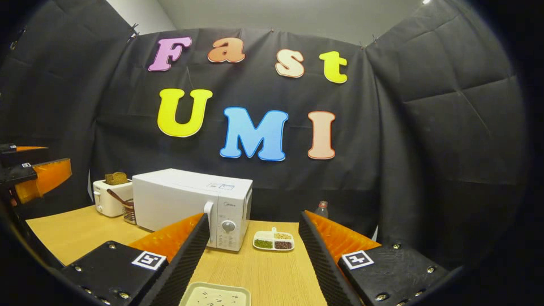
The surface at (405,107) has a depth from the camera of 70.6cm.
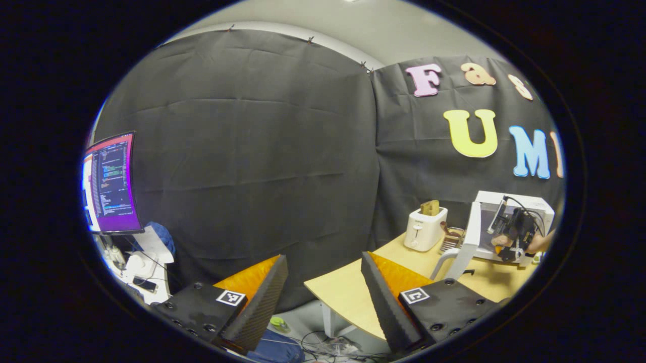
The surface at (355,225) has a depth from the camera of 96.1cm.
